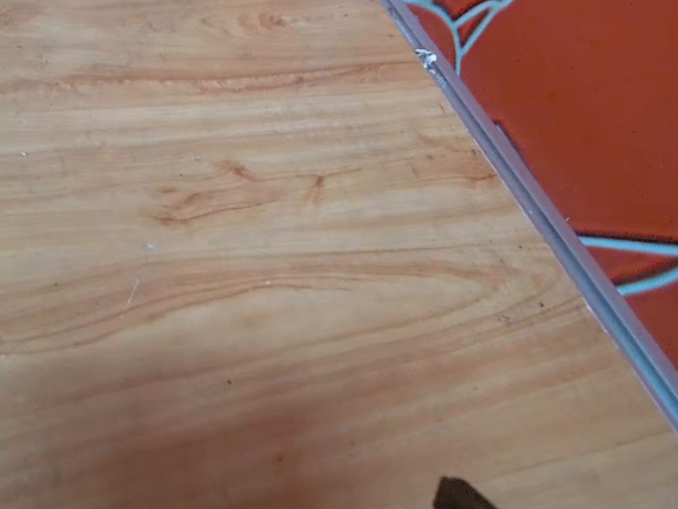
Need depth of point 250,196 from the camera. 21.3 centimeters
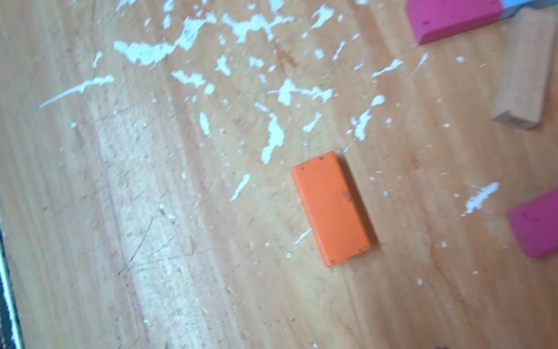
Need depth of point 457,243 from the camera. 20.5 centimeters
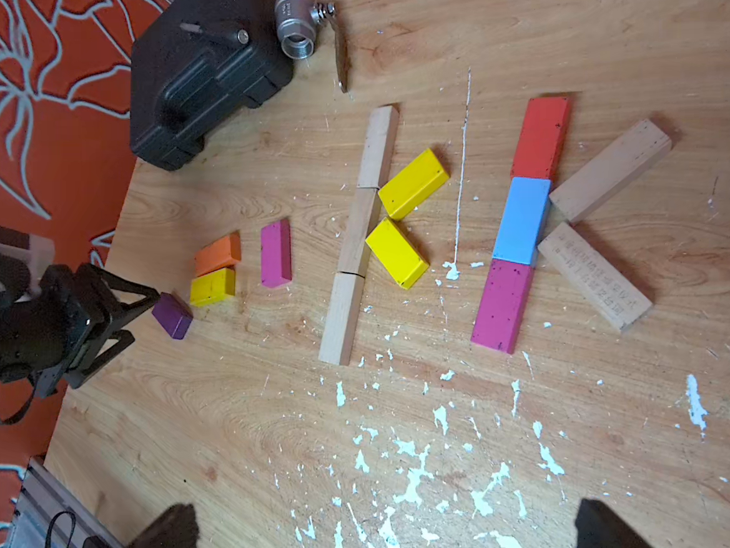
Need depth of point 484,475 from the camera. 28.9 centimeters
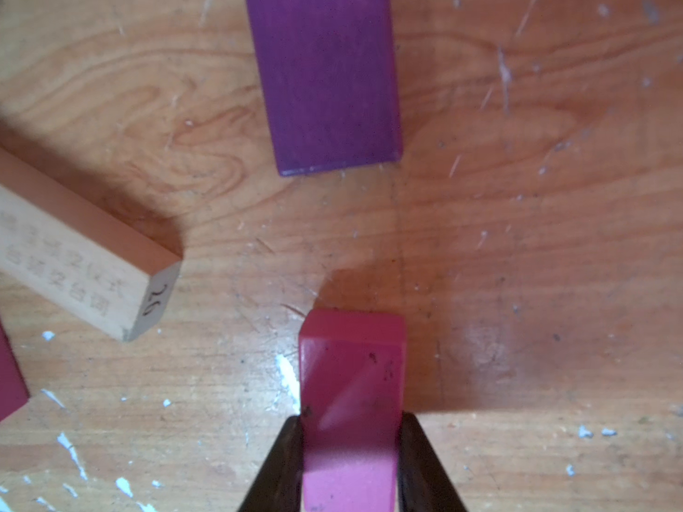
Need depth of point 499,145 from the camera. 7.8 centimeters
